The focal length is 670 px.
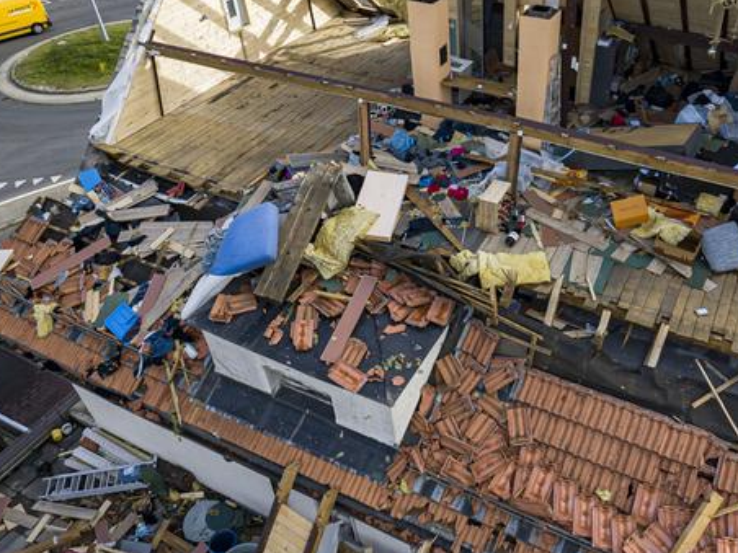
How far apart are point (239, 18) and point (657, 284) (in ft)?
53.7

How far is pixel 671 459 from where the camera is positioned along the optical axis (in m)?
10.4

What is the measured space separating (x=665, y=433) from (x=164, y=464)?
11.4m

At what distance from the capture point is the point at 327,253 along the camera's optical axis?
1280cm

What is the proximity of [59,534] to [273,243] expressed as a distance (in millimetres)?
8659

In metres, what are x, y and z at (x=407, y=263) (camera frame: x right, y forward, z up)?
(0.79, 12.72, 0.25)

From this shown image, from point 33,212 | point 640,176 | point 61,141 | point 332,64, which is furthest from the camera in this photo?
point 61,141

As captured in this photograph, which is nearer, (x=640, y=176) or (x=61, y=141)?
(x=640, y=176)

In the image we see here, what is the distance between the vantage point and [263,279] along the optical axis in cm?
1256

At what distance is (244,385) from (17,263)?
22.6 ft

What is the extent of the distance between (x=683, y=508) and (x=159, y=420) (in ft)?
32.0

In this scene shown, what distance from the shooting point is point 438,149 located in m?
16.8

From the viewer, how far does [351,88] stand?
607 inches

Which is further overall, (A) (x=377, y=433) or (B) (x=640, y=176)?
(B) (x=640, y=176)

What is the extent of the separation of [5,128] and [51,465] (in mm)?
29198

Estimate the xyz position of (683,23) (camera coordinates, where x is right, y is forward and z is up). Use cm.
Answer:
(885, 1785, 713)

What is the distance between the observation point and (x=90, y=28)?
51.0 m

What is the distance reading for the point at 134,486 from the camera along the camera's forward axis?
16.2 meters

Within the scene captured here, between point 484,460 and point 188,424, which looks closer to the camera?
point 484,460

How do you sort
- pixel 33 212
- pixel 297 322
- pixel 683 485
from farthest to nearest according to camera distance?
1. pixel 33 212
2. pixel 297 322
3. pixel 683 485

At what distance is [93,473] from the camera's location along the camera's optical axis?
16.7 meters

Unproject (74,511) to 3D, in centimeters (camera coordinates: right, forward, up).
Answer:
(-642, 1624, -526)

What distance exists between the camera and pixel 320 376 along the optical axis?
37.7 ft
